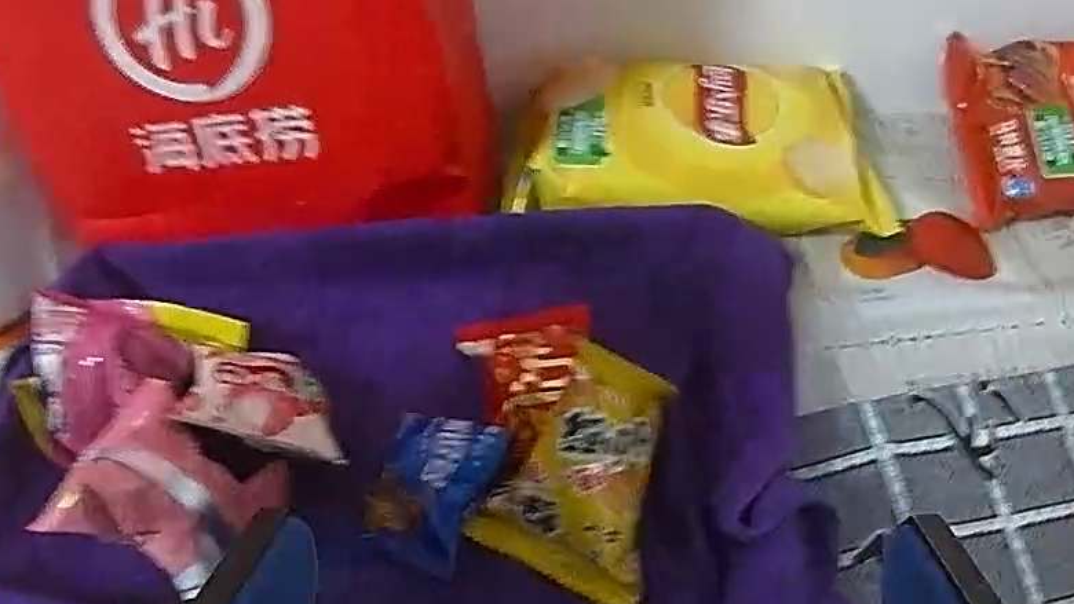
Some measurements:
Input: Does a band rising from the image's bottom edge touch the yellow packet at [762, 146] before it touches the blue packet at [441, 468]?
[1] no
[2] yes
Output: 1
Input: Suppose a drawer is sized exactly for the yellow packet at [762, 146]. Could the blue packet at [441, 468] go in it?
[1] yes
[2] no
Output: 1
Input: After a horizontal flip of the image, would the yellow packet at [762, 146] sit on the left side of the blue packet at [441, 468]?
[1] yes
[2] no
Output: 1
